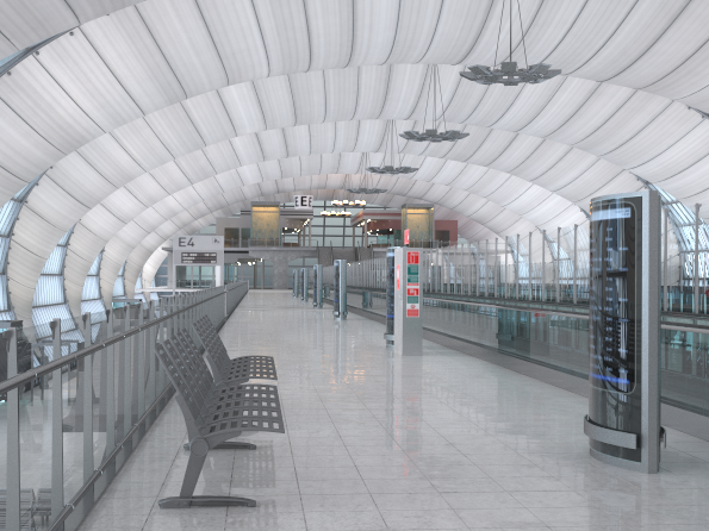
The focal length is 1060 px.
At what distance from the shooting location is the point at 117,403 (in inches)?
307

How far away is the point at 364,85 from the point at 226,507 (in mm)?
58827

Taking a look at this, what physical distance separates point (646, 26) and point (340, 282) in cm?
2163

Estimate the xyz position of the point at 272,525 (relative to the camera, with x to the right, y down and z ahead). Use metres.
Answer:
(-0.42, 1.35, 5.48)

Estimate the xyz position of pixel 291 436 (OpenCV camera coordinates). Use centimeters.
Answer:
(-51, 139, 858)

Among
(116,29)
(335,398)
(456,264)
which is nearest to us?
(335,398)

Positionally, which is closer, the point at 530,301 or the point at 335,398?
the point at 335,398

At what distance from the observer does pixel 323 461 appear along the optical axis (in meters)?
7.41

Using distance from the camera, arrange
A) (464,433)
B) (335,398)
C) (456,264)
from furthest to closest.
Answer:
(456,264), (335,398), (464,433)

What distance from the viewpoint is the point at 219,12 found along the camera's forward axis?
43379 mm

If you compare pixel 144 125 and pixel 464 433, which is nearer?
pixel 464 433

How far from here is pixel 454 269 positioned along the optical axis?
27.9 metres

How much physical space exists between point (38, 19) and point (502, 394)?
2279 cm

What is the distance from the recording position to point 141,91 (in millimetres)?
46520

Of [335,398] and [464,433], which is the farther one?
[335,398]

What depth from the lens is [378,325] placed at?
29.1m

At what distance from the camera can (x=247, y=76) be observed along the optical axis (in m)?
49.7

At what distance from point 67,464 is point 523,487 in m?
2.72

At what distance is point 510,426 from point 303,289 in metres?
49.6

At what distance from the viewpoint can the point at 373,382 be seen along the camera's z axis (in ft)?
42.8

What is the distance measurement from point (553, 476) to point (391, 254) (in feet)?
41.9

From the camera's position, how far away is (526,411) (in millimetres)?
10268

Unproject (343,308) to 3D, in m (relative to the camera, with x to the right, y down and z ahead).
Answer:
(-0.33, 1.36, 33.00)
